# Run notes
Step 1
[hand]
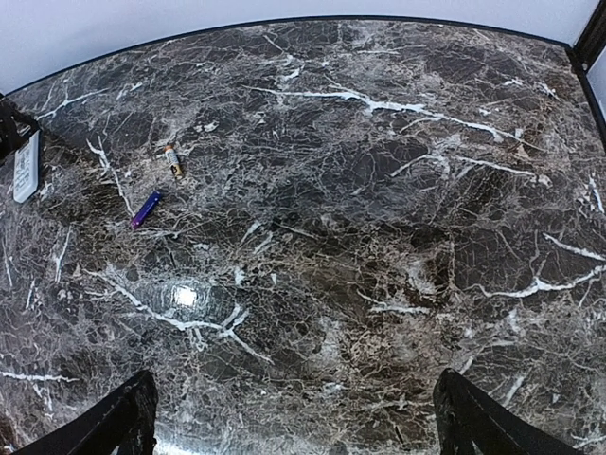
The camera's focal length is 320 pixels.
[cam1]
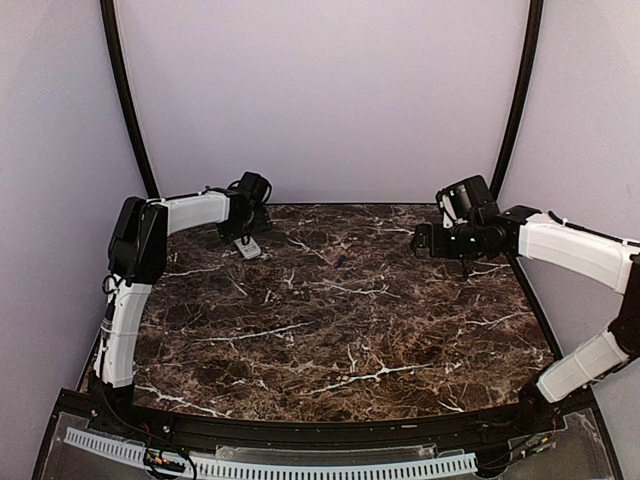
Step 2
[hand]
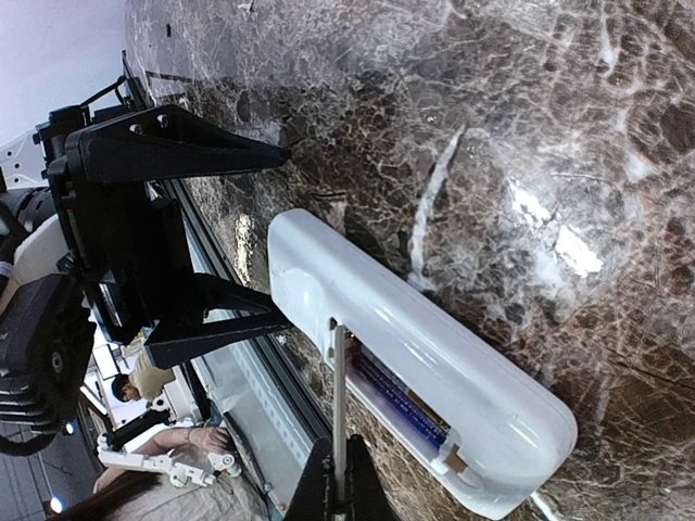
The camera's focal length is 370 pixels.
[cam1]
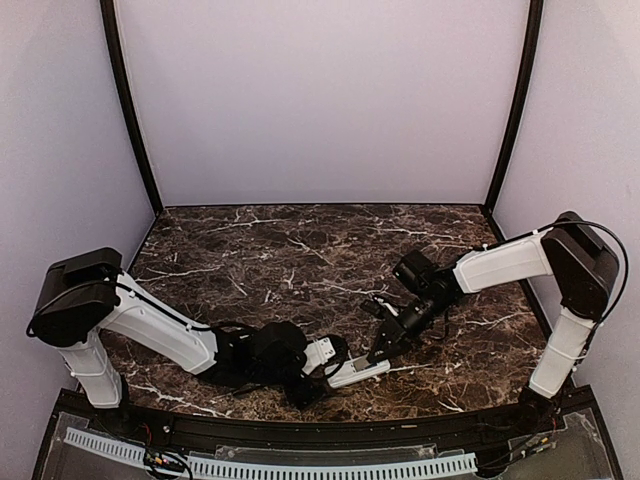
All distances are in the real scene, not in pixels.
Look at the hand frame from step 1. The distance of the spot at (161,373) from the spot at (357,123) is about 298 mm.
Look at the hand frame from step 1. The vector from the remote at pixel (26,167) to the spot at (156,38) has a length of 281 mm.
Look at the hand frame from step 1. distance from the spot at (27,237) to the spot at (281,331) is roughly 372 mm
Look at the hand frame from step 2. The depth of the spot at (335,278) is 115 mm.
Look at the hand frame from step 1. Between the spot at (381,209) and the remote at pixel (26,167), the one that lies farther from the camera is the remote at pixel (26,167).
